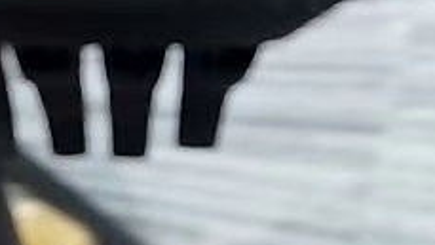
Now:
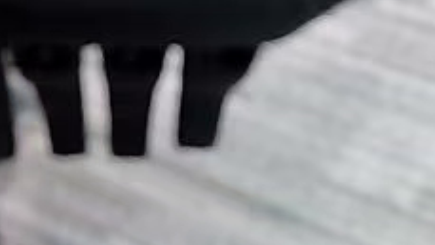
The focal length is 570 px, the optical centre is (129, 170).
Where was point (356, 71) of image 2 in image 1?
out of view
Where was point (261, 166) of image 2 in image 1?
out of view
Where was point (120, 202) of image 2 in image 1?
out of view
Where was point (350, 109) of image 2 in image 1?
out of view
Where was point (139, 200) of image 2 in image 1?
out of view
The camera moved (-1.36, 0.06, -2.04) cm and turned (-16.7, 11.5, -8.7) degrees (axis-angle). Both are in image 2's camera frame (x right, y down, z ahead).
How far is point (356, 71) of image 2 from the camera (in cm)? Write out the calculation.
Same point in image 1: out of view, so can't triangulate
Depth ~ 53.6 cm
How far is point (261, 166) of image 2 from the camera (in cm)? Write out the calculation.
Same point in image 1: out of view, so can't triangulate
Depth ~ 53.9 cm
